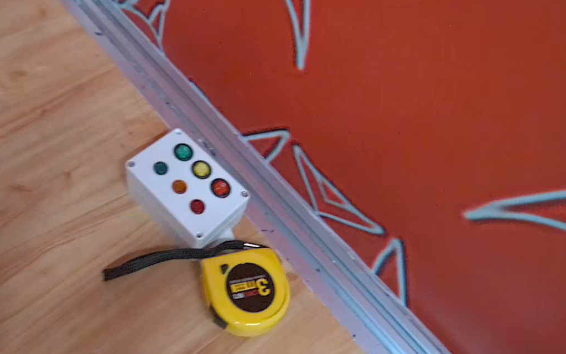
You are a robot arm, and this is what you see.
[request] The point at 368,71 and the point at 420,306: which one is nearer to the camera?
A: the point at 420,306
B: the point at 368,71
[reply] B
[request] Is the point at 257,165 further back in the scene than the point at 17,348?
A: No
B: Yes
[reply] B
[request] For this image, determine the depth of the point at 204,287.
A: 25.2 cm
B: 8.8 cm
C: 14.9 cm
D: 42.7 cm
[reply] A
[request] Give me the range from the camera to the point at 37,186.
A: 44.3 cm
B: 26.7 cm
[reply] B
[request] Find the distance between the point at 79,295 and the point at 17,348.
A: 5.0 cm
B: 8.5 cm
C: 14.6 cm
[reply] A
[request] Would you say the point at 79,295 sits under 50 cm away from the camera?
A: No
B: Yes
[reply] B
